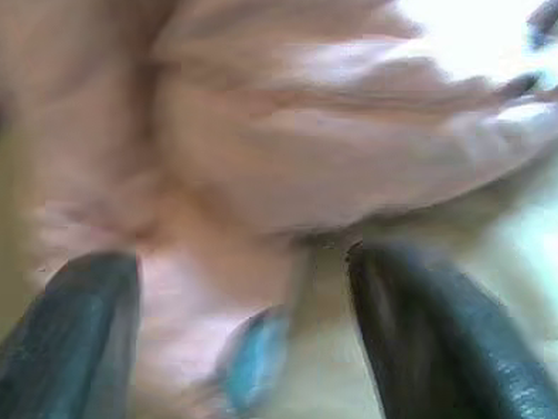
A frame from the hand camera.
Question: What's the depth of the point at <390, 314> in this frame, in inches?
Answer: 3.3

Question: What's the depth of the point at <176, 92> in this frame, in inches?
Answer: 7.0

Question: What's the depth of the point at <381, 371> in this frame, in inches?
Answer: 3.5

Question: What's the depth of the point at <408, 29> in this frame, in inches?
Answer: 6.9

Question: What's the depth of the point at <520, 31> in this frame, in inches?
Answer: 8.8

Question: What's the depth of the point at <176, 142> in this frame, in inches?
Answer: 7.2

